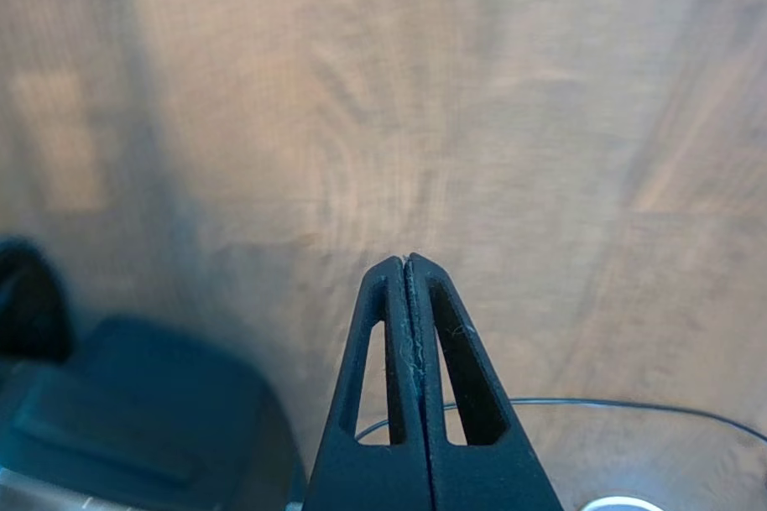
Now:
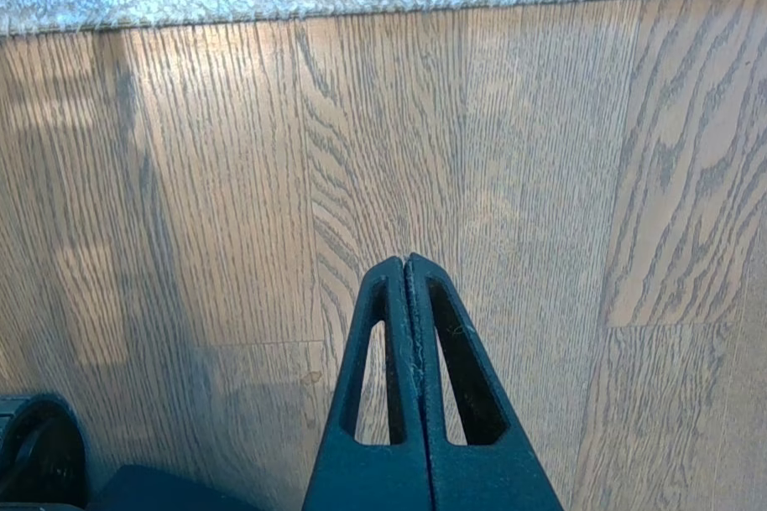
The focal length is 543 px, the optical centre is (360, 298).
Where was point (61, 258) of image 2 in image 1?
[19, 84]
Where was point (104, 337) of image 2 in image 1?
[78, 181]
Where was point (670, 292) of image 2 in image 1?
[704, 179]
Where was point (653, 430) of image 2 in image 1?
[650, 319]
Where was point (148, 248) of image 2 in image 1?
[120, 81]
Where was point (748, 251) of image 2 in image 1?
out of view
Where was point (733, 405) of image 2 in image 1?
[737, 301]
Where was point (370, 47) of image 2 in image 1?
out of view
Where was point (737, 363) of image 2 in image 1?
[753, 260]
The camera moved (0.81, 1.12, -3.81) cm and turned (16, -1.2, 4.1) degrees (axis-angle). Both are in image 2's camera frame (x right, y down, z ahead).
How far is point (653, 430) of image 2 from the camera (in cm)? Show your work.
Same point in image 1: (650, 319)
Lens distortion: small
Corrected for the turn = (650, 319) rotated by (-16, 1.2, -4.1) degrees = (685, 455)
Disparity in x = 685 - 653 = 32 px
Pixels from centre = 685 - 360 = 325 px
Depth = (focal length * move right - pixels from centre * move ahead) / disparity = (543 * 0.81 - 325 * (-3.81)) / 32 = (439.83 - (-1238.25)) / 32 = 1678.08 / 32 = 52.4 cm
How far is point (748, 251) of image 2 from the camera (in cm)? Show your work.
Same point in image 1: out of view, so can't triangulate
Depth ~ 45.6 cm
